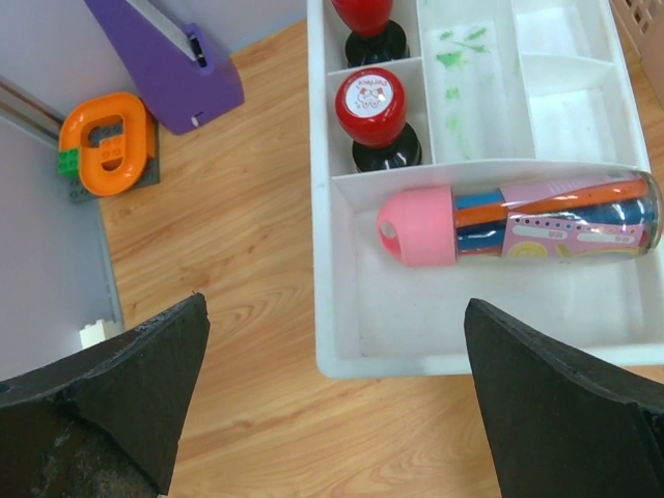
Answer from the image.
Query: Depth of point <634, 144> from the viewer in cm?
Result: 23 cm
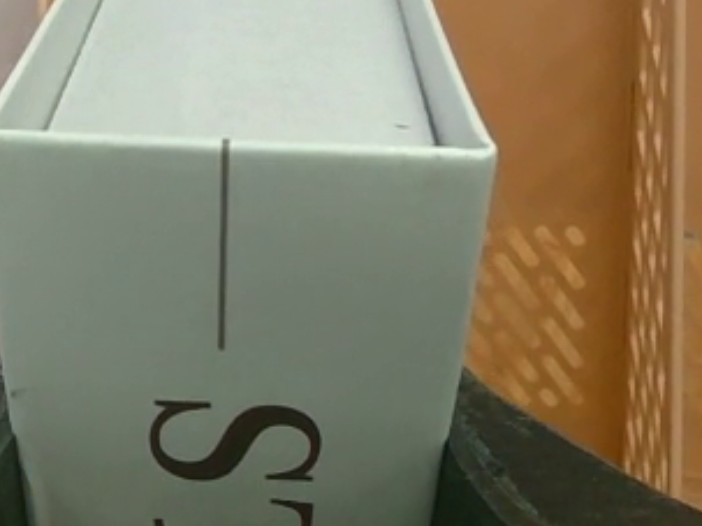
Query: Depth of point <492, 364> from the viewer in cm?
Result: 42 cm
